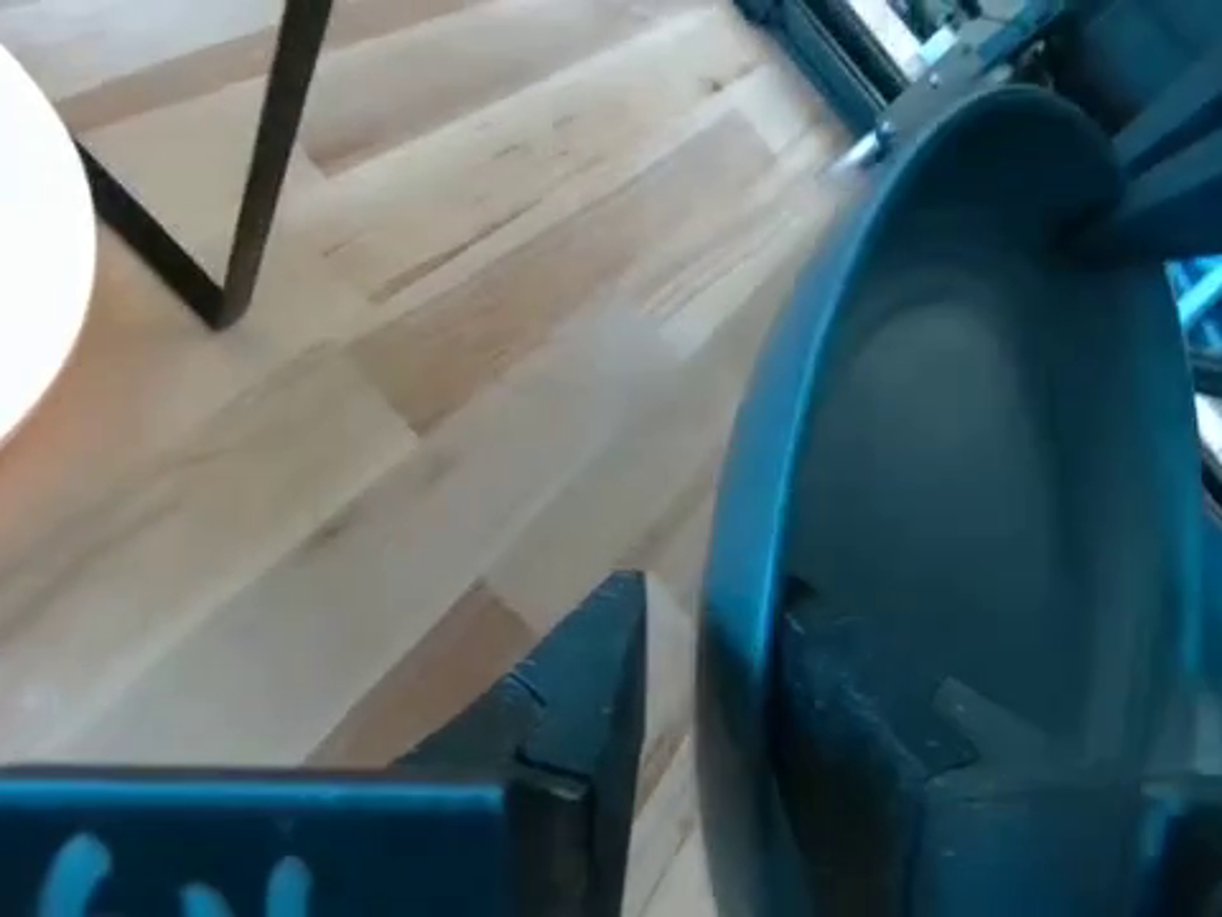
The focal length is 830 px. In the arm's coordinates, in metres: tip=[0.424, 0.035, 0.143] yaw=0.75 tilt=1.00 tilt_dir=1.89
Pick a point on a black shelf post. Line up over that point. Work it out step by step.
Black shelf post: pixel (253, 177)
Spot straight below the gripper: (713, 609)
Offset right in the image ≈ -0.068 m
Offset up in the image ≈ 0.112 m
Image right, in the arm's axes = (cos(yaw), sin(yaw)) = (cos(0.75), sin(0.75)) = (0.732, 0.682)
Image up, in the arm's axes = (-sin(yaw), cos(yaw)) = (-0.682, 0.732)
Move = offset right × image right + offset up × image up = -0.068 × (0.732, 0.682) + 0.112 × (-0.682, 0.732) = (-0.126, 0.036) m
New position = tip + move = (0.424, 0.035) + (-0.126, 0.036) = (0.298, 0.071) m
Distance to move = √((-0.126)² + 0.036²) = 0.131 m
Lined up already (within 0.02 m)? 0.131 ≥ 0.02, so no
